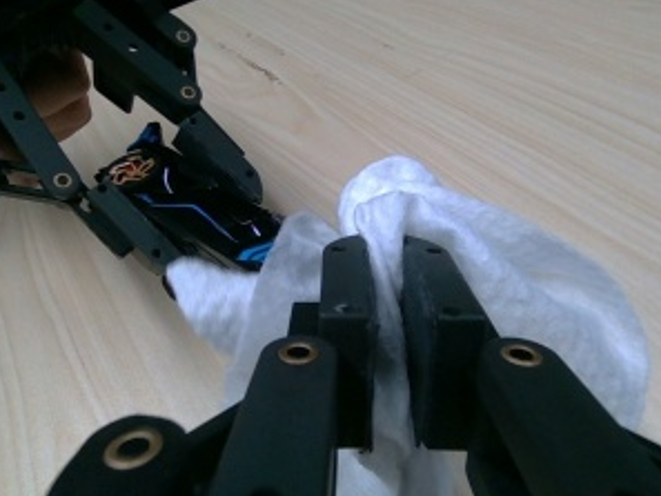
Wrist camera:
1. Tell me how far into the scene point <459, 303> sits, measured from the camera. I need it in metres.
0.076
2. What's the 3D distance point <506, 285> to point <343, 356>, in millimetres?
49
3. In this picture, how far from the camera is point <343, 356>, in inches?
2.9
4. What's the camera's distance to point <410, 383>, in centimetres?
8.6
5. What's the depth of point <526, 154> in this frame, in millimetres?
246
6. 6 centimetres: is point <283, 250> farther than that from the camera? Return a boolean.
true
